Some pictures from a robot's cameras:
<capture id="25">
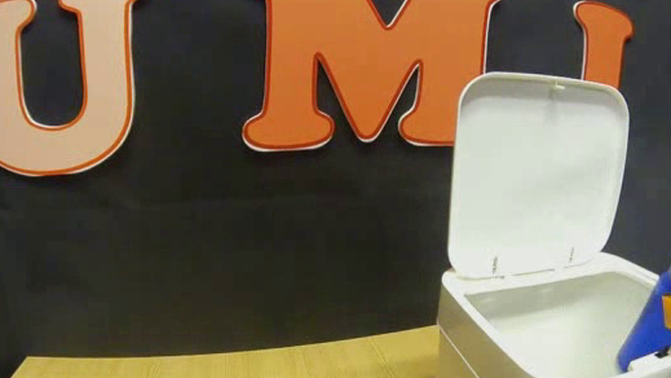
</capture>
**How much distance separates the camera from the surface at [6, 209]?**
The camera is 18.1 inches from the surface at [6, 209].

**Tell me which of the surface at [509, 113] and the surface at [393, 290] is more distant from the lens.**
That's the surface at [393, 290].

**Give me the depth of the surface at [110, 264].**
The surface at [110, 264] sits about 20.9 inches away.

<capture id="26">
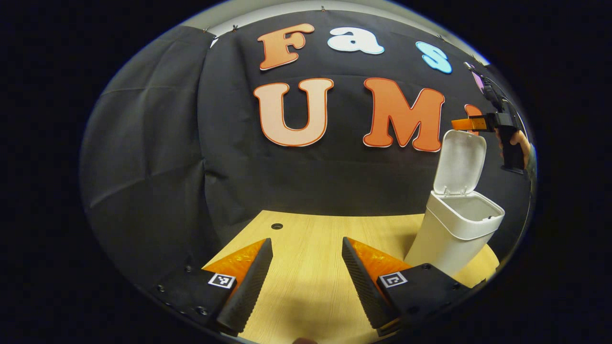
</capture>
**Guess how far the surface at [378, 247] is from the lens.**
The surface at [378, 247] sits about 18.6 inches away.

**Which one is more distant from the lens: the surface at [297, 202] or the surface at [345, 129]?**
The surface at [297, 202], it's more distant.

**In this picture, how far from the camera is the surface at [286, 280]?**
The camera is 13.8 inches from the surface at [286, 280].

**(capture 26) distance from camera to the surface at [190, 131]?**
The depth is 16.5 inches.

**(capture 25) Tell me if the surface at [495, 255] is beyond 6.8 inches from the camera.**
yes

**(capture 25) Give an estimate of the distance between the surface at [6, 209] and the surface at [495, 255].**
About 24.9 inches.

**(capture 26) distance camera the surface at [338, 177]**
The surface at [338, 177] sits about 24.0 inches away.

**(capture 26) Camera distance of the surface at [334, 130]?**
Roughly 21.0 inches from the viewpoint.

